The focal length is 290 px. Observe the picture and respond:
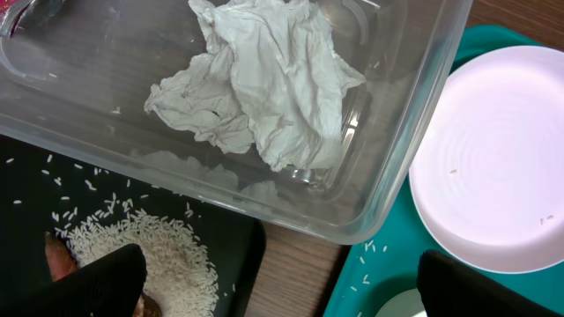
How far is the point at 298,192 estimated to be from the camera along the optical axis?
245 millimetres

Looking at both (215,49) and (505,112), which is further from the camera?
(505,112)

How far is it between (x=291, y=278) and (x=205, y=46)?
0.700 ft

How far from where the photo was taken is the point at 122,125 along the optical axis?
0.770 ft

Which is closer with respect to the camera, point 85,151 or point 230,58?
point 230,58

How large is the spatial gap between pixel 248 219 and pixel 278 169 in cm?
5.4

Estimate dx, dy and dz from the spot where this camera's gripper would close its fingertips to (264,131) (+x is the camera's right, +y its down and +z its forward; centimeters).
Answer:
(-1.3, -5.5, 12.3)

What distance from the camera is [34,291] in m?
0.24

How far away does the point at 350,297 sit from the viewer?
0.26 meters

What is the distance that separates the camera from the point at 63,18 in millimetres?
226

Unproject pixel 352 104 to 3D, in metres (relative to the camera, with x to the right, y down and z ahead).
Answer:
(0.060, -0.047, 0.243)

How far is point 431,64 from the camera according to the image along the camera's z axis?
0.469ft

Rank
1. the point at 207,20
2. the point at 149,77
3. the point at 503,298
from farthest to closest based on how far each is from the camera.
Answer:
the point at 149,77
the point at 207,20
the point at 503,298

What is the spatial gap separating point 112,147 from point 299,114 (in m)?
0.16

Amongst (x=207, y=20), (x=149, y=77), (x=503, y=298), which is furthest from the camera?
(x=149, y=77)

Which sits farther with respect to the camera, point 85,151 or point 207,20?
point 85,151

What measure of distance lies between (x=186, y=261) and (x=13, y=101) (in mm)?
191

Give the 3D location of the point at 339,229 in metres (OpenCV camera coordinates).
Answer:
(0.030, 0.037, 0.150)

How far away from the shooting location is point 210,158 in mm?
240

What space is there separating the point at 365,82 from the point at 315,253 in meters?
0.15

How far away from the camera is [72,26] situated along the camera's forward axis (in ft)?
0.74

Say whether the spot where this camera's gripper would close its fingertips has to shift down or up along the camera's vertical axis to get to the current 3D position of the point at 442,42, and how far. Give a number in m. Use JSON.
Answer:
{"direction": "up", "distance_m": 0.092}

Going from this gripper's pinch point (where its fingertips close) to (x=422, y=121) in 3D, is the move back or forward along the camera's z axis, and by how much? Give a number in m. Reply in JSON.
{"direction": "forward", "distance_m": 0.046}

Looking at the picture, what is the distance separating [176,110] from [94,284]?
6.92 inches

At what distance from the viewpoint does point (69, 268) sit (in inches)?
9.17

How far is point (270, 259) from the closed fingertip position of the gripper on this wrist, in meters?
0.17

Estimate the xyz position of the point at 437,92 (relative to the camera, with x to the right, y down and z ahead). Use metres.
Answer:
(0.076, -0.033, 0.139)
